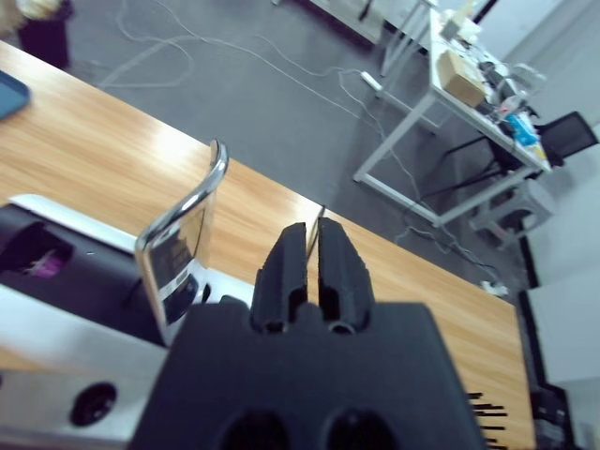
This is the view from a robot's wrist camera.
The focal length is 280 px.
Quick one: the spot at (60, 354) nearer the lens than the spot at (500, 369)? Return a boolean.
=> True
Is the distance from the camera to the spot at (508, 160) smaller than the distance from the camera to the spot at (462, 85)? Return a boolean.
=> False
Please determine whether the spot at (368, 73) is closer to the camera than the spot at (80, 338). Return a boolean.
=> False
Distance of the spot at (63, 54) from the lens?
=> Approximately 1.2 m
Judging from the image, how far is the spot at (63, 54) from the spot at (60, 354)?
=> Approximately 1.7 m
